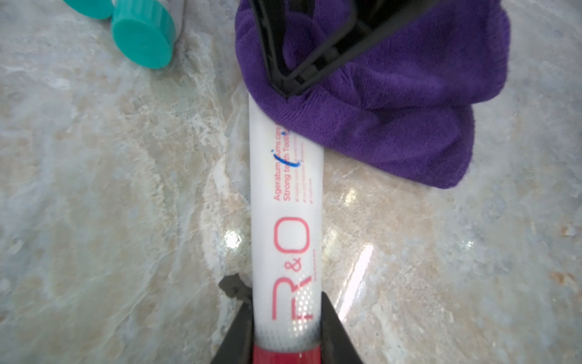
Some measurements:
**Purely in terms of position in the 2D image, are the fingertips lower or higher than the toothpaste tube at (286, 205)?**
lower

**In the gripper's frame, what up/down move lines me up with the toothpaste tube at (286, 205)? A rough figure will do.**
up: 4 cm

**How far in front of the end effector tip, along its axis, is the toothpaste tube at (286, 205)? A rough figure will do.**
1 cm

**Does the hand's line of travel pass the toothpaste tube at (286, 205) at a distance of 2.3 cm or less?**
no

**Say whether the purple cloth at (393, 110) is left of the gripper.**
no

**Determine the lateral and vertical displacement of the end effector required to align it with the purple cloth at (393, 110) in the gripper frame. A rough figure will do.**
right: 6 cm, up: 7 cm

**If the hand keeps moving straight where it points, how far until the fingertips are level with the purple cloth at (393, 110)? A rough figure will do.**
5 cm

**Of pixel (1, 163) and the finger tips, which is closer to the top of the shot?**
pixel (1, 163)

